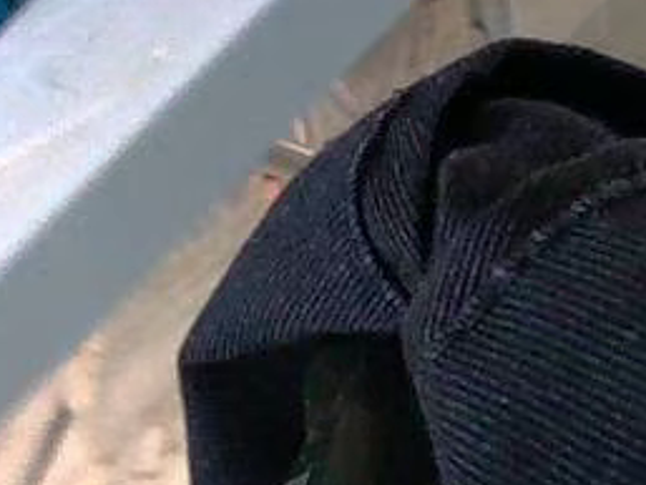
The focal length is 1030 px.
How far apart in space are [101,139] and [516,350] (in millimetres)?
341

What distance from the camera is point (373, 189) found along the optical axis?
0.087 m

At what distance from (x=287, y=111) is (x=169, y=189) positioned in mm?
54

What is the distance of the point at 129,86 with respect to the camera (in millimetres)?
404

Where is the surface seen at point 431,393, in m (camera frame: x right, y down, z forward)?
(0.007, 0.009, 0.061)

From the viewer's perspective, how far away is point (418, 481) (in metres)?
0.064

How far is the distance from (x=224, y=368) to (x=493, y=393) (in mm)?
42

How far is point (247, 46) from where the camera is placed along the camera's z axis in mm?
380

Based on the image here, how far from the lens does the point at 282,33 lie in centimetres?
38.5

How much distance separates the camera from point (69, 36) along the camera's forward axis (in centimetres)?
47.8

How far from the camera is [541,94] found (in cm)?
10.0

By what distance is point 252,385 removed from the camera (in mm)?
94

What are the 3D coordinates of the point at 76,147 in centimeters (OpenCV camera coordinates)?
(-9.1, -3.5, 39.2)

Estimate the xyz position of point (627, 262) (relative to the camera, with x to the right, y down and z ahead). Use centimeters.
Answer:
(1.8, 0.1, 5.8)

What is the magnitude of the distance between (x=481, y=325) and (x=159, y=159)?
0.323 meters

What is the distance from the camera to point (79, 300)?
0.371 meters
